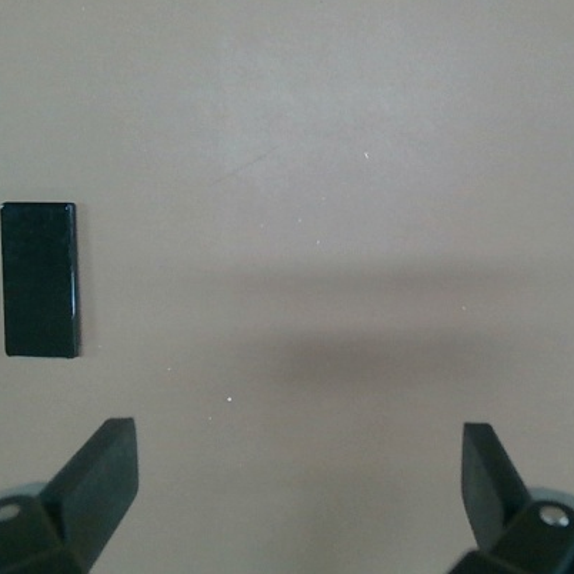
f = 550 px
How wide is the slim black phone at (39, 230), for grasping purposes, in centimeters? 7.5 centimeters
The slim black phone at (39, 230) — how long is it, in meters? 0.155 meters
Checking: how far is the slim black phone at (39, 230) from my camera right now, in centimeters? 54.4 centimeters
